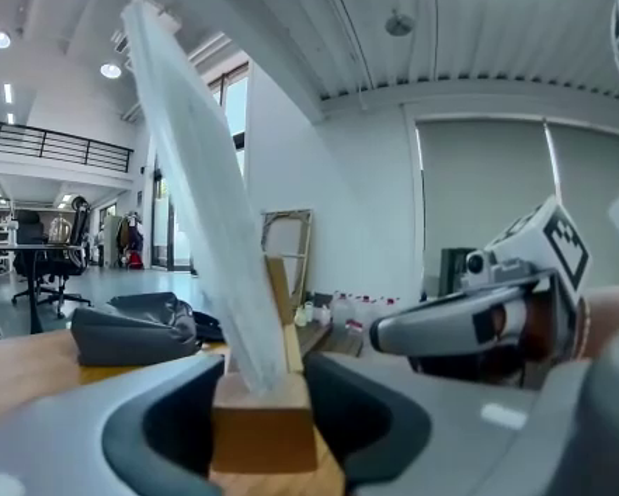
What's the camera's distance to the spot at (188, 276)?
Answer:
Close to 12.4 feet.
distance from camera to the spot at (219, 92)?
Answer:
I'd say 11.4 feet.
How far does the spot at (70, 264) lie from the point of view of this shot?
Answer:
About 3.9 feet.
Need depth of the spot at (291, 134) from the camera.
Answer:
Depth: 8.8 feet.
Which of the spot at (309, 186) and the spot at (87, 315) is the camera farther from?
Answer:
Probably the spot at (309, 186).
camera to the spot at (73, 149) distance pls
Answer:
It's about 9.7 feet away.
